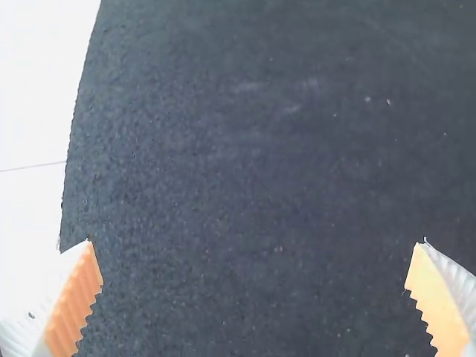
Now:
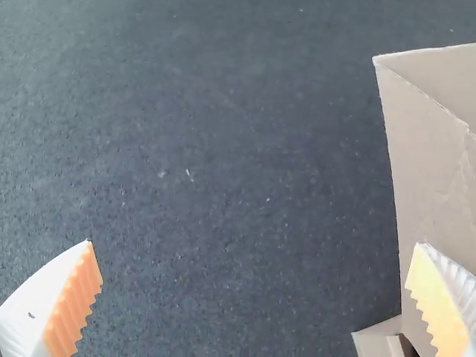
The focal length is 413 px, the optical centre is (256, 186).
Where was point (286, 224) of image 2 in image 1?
[456, 156]
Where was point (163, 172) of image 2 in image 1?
[369, 98]
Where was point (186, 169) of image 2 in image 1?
[387, 99]
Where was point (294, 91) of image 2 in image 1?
[460, 63]
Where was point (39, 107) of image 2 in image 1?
[245, 24]
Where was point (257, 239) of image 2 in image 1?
[437, 161]
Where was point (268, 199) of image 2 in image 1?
[445, 135]
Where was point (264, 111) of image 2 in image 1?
[441, 72]
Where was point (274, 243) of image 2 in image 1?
[448, 167]
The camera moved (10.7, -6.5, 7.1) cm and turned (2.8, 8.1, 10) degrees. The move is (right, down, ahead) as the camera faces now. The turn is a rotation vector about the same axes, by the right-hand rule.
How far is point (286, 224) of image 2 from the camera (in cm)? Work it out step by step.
In image 1: (456, 156)
Lens distortion: too large to triangulate
Depth ≈ 28.5 cm
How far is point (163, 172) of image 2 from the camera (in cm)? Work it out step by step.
In image 1: (369, 98)
Lens distortion: too large to triangulate
Depth ≈ 29.9 cm
